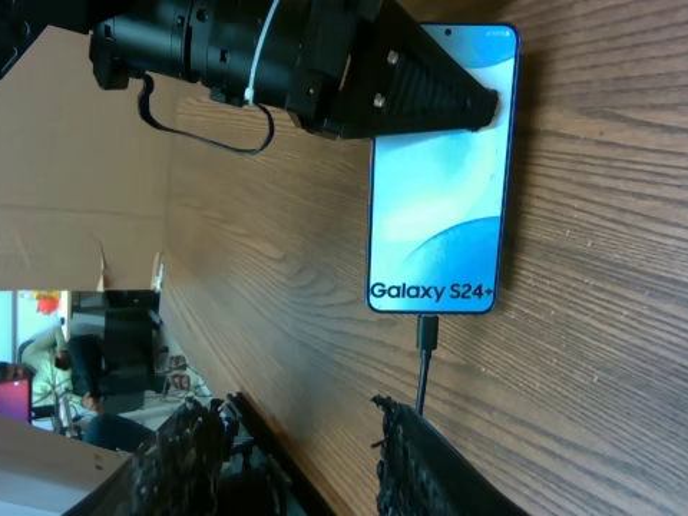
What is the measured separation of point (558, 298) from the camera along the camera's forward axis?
0.27m

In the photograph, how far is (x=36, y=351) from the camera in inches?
101.38

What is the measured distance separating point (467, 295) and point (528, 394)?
7.0 centimetres

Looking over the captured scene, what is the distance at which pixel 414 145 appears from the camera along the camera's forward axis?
252 millimetres

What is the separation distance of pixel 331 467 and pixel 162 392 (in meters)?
2.57

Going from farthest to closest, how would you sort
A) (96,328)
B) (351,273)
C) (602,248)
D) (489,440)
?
1. (96,328)
2. (351,273)
3. (489,440)
4. (602,248)

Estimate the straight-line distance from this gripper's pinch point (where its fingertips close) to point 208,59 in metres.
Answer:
0.19

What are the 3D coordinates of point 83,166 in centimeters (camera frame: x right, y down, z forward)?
(-44.8, -15.7, 76.2)

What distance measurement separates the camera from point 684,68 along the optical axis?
0.725 feet

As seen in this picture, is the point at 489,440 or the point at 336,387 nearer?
the point at 489,440

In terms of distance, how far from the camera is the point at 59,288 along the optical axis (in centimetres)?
77.0

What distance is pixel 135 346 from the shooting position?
2.73 meters

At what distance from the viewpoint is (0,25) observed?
181 millimetres

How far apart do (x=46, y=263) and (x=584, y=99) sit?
81.0 cm

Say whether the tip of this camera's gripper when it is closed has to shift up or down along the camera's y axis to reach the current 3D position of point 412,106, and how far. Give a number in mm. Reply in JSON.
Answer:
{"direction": "up", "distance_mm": 109}

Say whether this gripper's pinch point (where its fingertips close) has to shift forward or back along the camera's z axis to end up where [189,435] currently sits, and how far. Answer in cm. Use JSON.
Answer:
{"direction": "back", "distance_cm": 2.2}

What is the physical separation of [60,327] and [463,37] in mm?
2989

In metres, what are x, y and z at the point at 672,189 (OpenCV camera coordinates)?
(0.150, -0.031, 0.224)

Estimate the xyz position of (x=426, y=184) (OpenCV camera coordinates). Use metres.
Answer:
(0.044, -0.040, 0.256)

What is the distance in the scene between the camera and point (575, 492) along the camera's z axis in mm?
256

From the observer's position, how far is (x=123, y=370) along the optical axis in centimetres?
263.3

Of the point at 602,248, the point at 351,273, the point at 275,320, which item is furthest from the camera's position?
the point at 275,320

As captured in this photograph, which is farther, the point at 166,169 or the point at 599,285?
the point at 166,169

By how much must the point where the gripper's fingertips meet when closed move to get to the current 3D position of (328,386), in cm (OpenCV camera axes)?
(-0.7, 8.4, 33.6)

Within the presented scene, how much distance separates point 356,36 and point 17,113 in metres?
0.71

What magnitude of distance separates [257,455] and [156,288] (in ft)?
1.64

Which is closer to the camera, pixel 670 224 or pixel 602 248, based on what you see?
pixel 670 224
